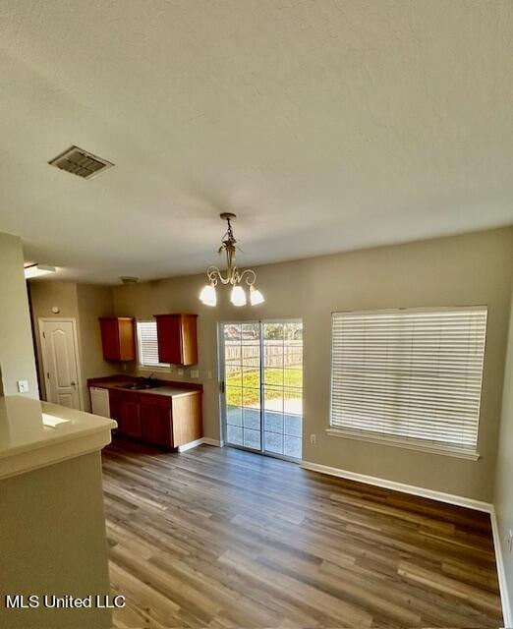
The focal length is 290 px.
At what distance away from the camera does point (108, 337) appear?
559 centimetres

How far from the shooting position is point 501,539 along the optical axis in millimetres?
2232

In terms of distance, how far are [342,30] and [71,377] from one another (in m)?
6.23

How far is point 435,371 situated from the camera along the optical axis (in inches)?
117

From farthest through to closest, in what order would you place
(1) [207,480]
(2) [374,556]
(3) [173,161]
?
(1) [207,480], (2) [374,556], (3) [173,161]

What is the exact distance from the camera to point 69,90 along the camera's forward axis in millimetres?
1006

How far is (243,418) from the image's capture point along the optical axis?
4.46 m

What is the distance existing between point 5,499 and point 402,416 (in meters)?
3.38

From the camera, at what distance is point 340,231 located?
265 centimetres

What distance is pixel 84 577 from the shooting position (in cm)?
82

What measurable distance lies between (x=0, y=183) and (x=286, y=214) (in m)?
1.79

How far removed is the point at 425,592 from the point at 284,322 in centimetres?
282

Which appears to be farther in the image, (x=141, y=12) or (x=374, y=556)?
(x=374, y=556)

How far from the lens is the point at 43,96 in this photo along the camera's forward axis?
3.37ft

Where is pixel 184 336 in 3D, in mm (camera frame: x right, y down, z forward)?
(-1167, 357, 4621)

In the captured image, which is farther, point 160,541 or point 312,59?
point 160,541

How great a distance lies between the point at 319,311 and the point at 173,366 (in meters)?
2.85

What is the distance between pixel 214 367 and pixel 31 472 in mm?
3920

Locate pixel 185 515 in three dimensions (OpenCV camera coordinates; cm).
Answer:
(-72, 202, 288)

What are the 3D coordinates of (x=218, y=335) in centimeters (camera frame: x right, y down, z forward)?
(-61, 34, 459)

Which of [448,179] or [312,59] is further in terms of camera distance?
[448,179]

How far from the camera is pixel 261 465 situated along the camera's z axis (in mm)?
3910

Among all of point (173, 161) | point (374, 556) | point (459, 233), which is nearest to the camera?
point (173, 161)
